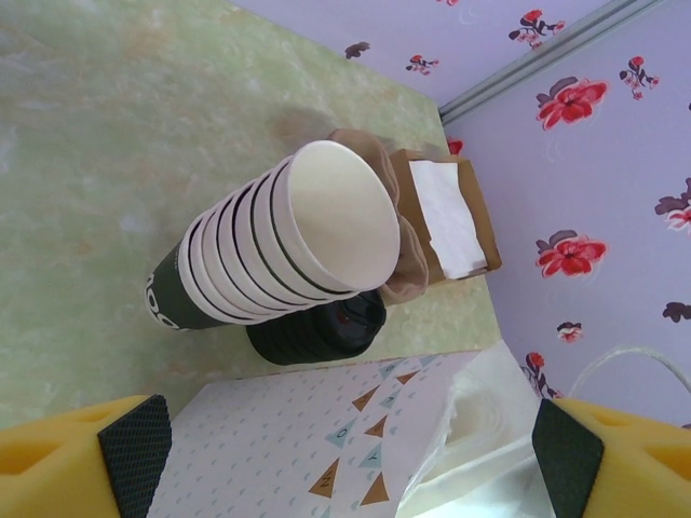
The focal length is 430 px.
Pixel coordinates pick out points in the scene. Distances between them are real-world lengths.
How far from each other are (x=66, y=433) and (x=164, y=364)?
11.98 inches

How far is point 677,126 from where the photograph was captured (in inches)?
26.04

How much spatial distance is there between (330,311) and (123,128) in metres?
0.253

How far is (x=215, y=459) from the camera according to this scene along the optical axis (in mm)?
244

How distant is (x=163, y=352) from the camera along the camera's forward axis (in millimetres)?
354

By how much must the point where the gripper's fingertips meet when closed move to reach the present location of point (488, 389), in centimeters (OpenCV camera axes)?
(5.2, 1.9, 6.3)

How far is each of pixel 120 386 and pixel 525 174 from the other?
767 mm

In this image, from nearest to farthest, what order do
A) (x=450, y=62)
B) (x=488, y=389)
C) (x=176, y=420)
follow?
1. (x=488, y=389)
2. (x=176, y=420)
3. (x=450, y=62)

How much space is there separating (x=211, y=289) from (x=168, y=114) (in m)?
0.241

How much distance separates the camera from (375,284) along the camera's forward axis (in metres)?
0.237

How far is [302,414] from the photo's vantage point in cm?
22.7

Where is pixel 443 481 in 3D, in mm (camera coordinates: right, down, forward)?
(33, 75, 141)

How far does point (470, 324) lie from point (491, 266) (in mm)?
114

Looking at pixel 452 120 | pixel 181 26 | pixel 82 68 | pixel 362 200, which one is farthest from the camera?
pixel 452 120

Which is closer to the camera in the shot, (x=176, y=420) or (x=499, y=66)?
(x=176, y=420)

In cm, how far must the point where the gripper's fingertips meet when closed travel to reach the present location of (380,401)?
10.3

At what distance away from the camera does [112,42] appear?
40.3 cm

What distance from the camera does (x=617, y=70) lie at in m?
0.714

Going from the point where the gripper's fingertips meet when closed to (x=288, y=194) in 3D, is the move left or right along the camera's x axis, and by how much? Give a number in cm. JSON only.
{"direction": "left", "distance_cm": 2.9}

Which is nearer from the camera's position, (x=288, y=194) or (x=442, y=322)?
(x=288, y=194)

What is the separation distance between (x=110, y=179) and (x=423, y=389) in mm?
324

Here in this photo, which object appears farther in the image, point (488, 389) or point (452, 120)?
point (452, 120)

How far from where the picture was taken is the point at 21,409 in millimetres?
279

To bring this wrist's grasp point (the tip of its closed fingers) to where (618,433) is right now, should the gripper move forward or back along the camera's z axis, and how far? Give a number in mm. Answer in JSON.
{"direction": "back", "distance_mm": 24}

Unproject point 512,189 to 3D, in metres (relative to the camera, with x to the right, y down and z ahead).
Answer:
(0.330, -0.137, 0.837)

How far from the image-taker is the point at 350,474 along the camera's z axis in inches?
6.34

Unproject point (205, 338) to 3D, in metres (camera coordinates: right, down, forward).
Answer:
(-0.126, 0.072, 0.383)
